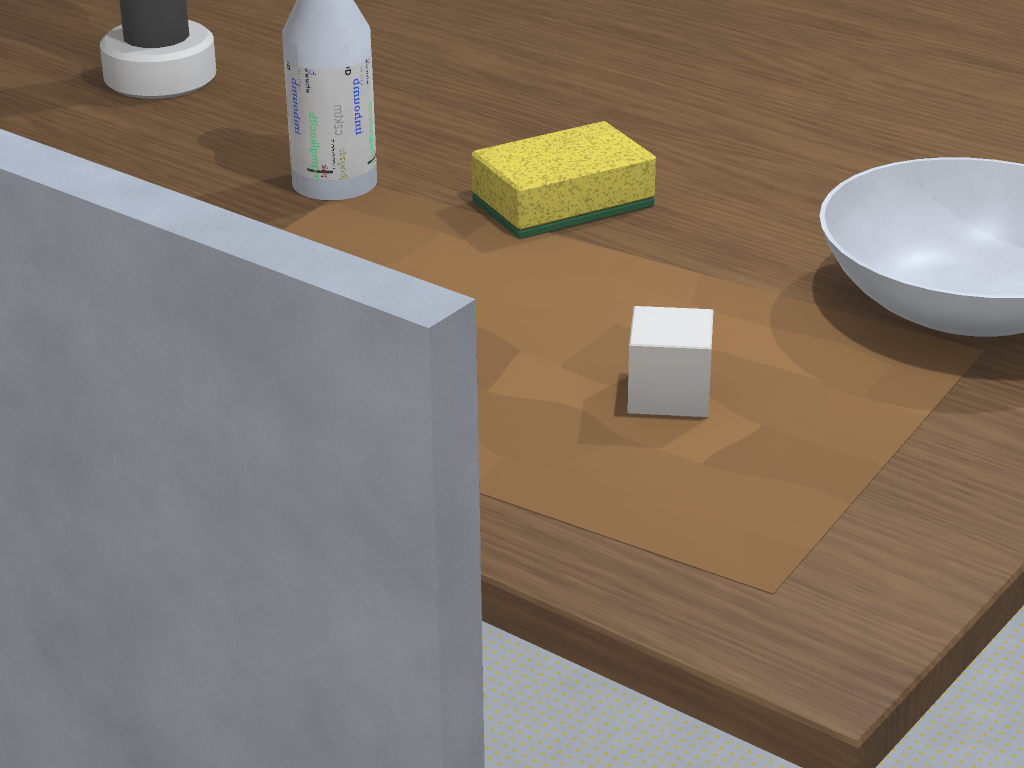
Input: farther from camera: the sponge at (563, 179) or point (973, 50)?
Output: Point (973, 50)
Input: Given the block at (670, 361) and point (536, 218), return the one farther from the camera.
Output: Point (536, 218)
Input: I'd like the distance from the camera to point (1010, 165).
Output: Approx. 4.4ft
